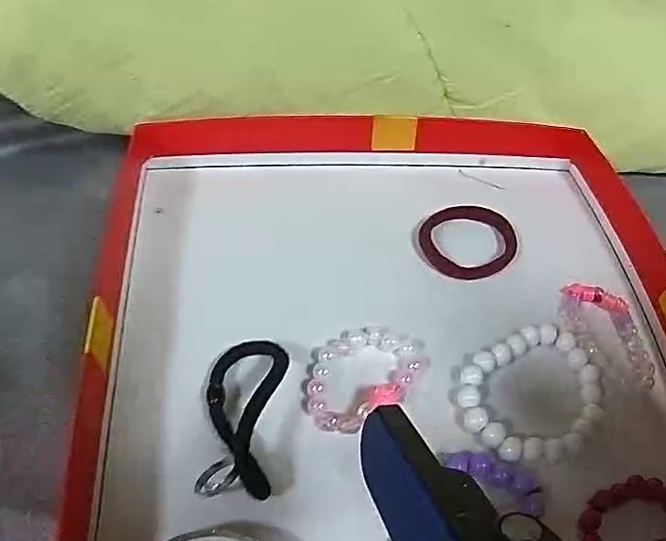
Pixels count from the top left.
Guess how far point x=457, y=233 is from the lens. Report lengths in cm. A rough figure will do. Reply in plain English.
From where the picture was taken, point x=457, y=233 is about 29 centimeters away.
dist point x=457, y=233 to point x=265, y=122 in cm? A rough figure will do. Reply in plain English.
Straight-line distance, point x=457, y=233 to point x=265, y=122: 11 centimeters.
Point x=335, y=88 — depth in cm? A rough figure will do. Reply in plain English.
The range from the camera to point x=335, y=88 is 30 centimeters.
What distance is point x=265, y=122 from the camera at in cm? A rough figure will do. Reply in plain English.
The camera is separated from point x=265, y=122 by 30 centimeters.
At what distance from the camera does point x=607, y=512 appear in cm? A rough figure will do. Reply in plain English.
Measured from the camera, point x=607, y=512 is 20 centimeters away.
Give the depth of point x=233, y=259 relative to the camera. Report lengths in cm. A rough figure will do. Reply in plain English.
Seen from the camera, point x=233, y=259 lies at a depth of 27 centimeters.
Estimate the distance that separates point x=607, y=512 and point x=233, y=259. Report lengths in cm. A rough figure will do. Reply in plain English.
The straight-line distance between point x=607, y=512 and point x=233, y=259 is 20 centimeters.
